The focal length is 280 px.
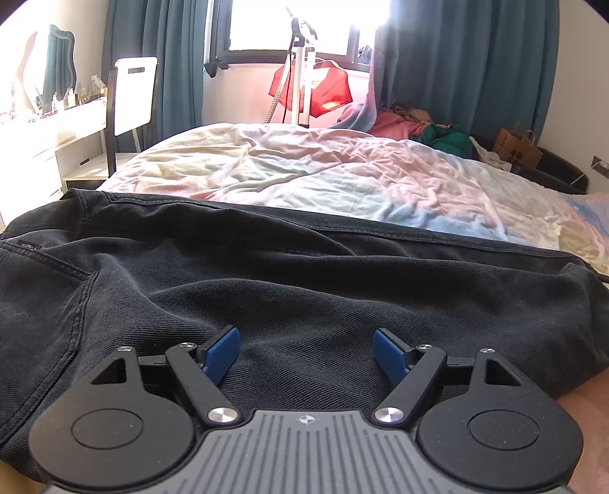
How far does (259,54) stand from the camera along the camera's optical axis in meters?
1.454

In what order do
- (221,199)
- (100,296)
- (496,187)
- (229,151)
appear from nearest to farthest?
(100,296)
(221,199)
(229,151)
(496,187)

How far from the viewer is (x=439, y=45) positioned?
123.6cm

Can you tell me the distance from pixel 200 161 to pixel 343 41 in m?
1.706

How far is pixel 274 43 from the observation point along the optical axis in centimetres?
146.6

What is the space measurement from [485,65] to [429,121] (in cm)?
64.8

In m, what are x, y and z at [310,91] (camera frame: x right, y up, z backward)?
(0.021, 0.860, -1.236)

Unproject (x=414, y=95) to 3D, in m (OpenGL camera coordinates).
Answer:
(0.672, 1.058, -1.463)

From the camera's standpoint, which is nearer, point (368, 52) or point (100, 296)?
point (100, 296)

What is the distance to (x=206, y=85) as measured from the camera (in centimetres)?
151.9

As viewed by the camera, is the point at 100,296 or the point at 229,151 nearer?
the point at 100,296

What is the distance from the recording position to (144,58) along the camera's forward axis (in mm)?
920

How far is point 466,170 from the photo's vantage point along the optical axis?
0.622 m

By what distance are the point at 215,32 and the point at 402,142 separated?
166.5 centimetres

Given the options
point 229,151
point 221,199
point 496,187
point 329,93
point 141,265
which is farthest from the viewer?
point 329,93

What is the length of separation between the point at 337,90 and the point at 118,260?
4.511ft

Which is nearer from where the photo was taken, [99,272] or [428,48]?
[99,272]

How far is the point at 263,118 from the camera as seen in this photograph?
1652 millimetres

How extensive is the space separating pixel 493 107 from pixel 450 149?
85.7cm

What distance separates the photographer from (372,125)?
1309mm

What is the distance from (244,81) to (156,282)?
179.5 cm

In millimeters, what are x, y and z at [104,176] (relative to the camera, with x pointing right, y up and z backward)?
(-968, 428, -1081)

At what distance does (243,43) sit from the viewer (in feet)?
4.817
